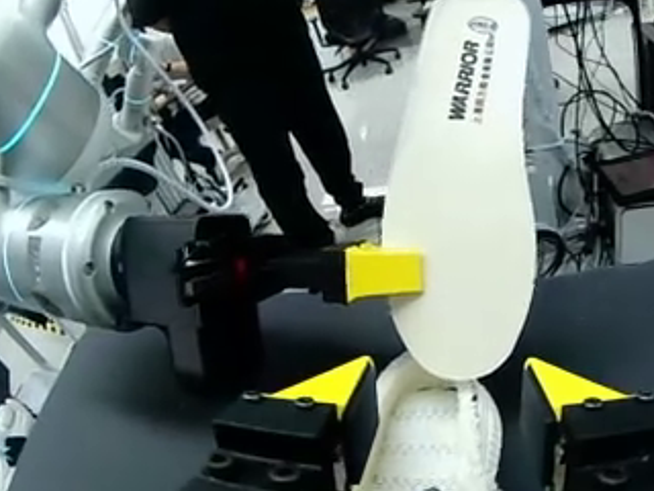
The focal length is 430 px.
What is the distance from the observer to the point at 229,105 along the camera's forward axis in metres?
1.216

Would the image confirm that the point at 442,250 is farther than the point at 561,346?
No

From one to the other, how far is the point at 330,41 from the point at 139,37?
7.538ft

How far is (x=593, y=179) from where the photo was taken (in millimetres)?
1008

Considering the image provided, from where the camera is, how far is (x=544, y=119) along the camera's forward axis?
3.120 feet

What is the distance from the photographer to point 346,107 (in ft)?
9.995

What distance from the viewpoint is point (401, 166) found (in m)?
0.223

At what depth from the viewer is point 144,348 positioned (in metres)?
0.469

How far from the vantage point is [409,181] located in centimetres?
22.1

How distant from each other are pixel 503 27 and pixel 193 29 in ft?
3.445

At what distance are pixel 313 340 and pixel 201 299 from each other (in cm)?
16.9

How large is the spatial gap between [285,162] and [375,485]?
121.4 cm

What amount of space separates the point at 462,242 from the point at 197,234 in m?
0.141

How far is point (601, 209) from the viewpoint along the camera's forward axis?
997 mm

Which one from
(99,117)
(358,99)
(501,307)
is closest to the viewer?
(501,307)

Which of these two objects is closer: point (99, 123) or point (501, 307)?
point (501, 307)

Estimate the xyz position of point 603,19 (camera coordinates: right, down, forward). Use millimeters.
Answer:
(2099, -1820, 2559)

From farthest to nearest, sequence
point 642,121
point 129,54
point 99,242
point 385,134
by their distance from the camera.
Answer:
point 385,134 → point 129,54 → point 642,121 → point 99,242

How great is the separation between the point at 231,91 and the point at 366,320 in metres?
1.010

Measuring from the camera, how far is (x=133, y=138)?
1.686 metres

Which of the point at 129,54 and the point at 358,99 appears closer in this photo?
the point at 129,54

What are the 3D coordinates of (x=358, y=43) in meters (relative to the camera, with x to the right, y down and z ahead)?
(0.200, -1.707, 3.413)

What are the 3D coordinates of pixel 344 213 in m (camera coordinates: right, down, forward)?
(0.073, -0.134, 1.830)
